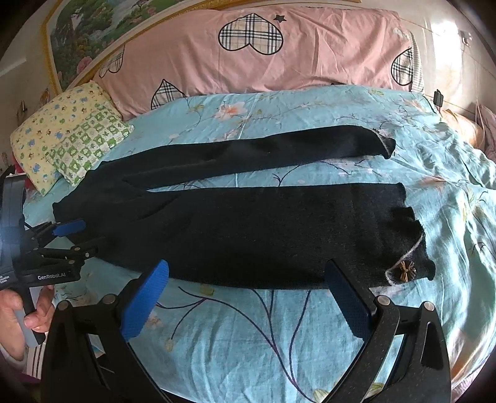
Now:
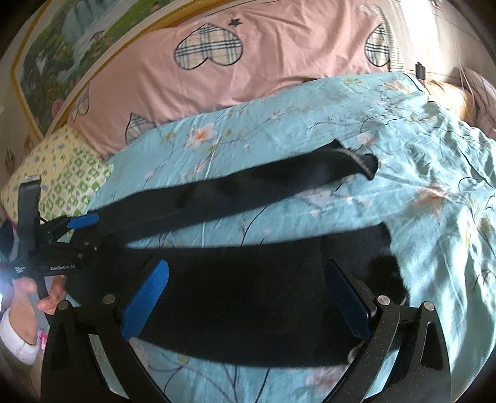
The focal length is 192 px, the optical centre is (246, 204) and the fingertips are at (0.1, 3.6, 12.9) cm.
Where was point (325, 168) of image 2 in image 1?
[353, 139]
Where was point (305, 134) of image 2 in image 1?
[332, 122]
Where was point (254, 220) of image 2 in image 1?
[288, 174]
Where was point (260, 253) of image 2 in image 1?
[297, 192]
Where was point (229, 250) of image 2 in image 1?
[267, 188]
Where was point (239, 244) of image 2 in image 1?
[277, 186]
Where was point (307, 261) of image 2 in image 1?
[340, 202]
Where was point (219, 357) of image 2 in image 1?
[253, 283]
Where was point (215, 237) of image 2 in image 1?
[250, 183]
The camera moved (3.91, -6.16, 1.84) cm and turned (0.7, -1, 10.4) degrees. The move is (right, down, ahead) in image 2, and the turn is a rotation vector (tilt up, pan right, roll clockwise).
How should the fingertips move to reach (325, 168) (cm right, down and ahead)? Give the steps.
Same point in image 1: (353, 139)
Lens distortion: too large to triangulate
Depth by eye: about 17.9 cm
Right of the camera: about 8.0 cm
Down from the camera: about -3.7 cm
From the fingertips = (right, down, depth) - fingertips = (8.0, -3.7, 17.9) - (0.1, 3.6, 12.9) = (7.9, -7.3, 5.0) cm
Would closing now pinch that exact spot? no
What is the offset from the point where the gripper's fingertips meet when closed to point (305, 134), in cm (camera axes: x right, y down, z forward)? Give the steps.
Same point in image 1: (332, 122)
Lens distortion: too large to triangulate
Depth by eye: about 29.3 cm
Right of the camera: about 9.8 cm
Down from the camera: about -11.6 cm
From the fingertips = (right, down, depth) - fingertips = (9.8, -11.6, 29.3) - (0.1, 3.6, 12.9) = (9.7, -15.2, 16.4) cm
Would closing now pinch that exact spot? no
